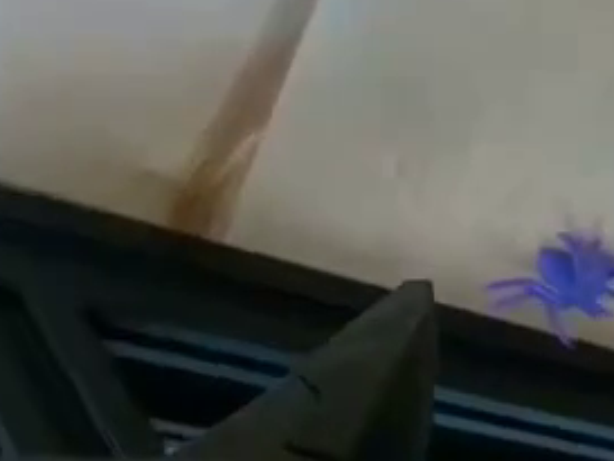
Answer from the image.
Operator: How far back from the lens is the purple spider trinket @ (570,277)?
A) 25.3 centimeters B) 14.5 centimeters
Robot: B)
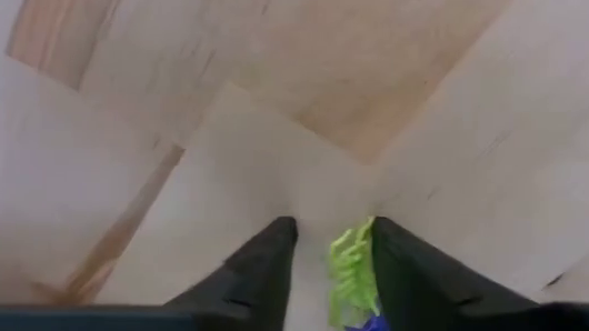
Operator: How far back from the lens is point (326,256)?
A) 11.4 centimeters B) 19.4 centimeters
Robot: A)
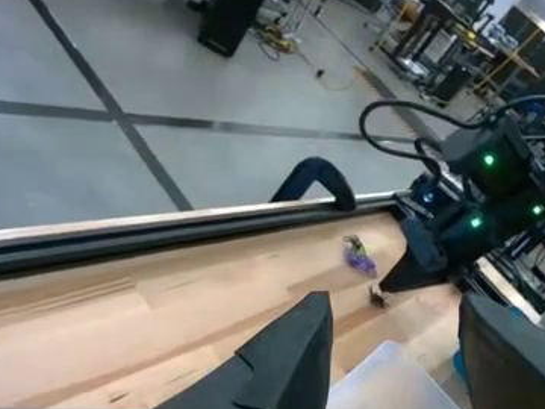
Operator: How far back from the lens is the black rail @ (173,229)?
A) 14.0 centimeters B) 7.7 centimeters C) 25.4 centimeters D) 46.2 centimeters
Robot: D)
